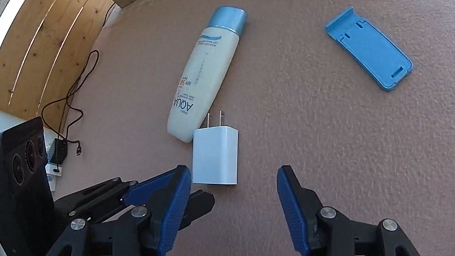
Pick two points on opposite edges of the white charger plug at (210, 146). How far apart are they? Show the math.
Actual span ≈ 3.7 cm
Endpoints: (193, 146), (237, 148)
Apparent span = √((237 − 193)² + (148 − 146)²) = 44 px
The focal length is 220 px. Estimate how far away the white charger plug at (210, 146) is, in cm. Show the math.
Distance = focal length × actual span / apparent span = 220 × 3.7 / 44 = 18.5 cm
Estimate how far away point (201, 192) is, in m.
0.139
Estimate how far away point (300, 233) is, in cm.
7.0
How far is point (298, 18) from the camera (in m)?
0.189
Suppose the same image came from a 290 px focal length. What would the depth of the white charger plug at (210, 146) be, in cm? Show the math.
Distance = focal length × actual span / apparent span = 290 × 3.7 / 44 = 24.4 cm
